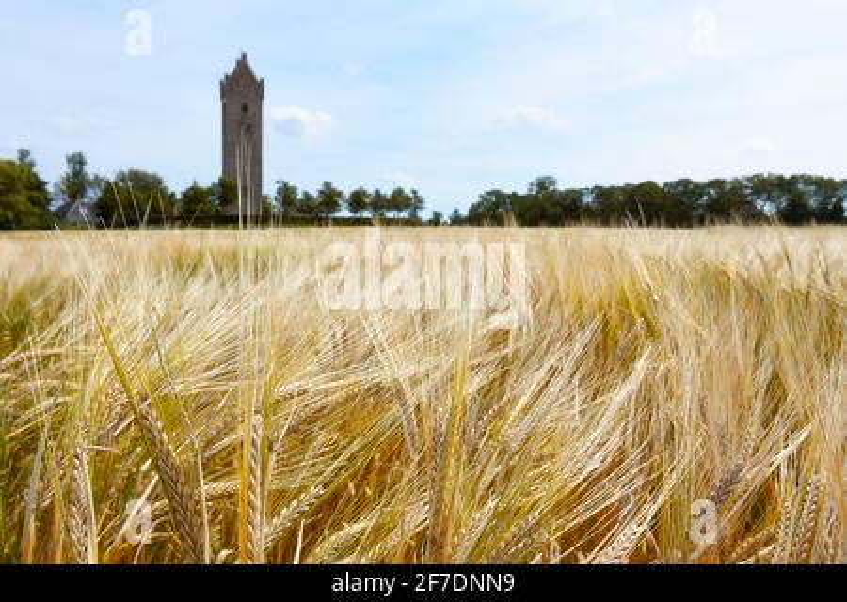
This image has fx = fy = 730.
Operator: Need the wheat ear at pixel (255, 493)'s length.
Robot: approx. 0.088m
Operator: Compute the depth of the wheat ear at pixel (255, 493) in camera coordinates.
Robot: approx. 0.432m
